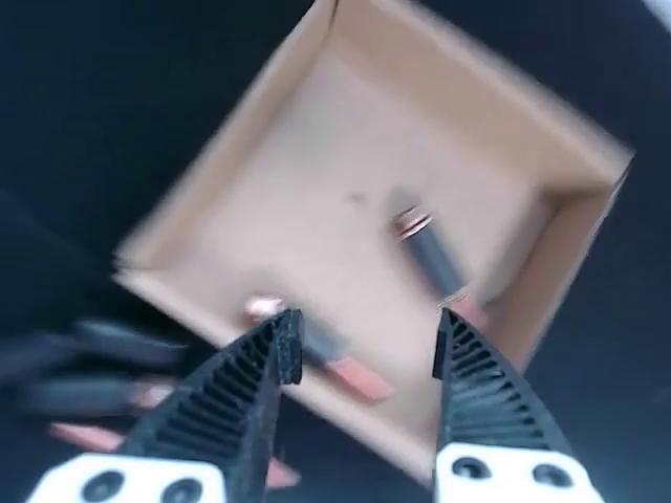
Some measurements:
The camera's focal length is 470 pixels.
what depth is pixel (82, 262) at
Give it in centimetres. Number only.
23.3
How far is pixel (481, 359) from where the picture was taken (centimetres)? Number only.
10.4
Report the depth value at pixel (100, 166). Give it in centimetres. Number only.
23.9
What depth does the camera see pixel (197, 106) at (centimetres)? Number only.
24.8
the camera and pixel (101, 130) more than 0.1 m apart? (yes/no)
Yes
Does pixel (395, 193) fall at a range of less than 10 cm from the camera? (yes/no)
No
